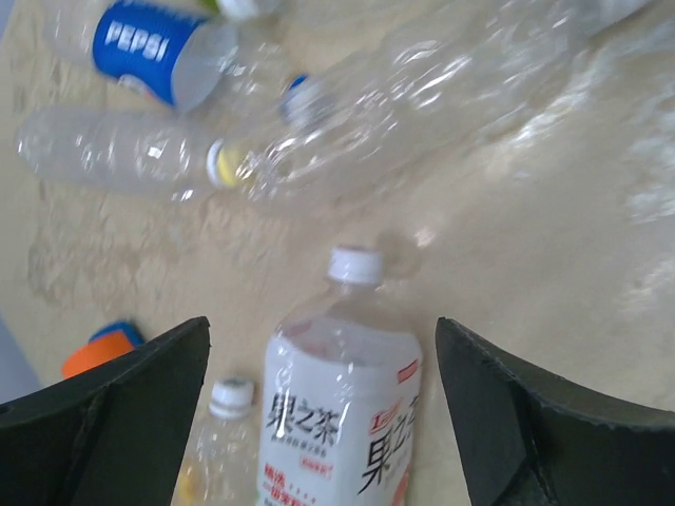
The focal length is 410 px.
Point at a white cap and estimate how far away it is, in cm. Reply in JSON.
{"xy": [357, 266], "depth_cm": 21.7}
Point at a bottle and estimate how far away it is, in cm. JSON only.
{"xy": [343, 358], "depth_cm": 20.6}
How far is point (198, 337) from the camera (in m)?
0.13
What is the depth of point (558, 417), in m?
0.07
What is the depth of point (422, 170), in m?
0.25
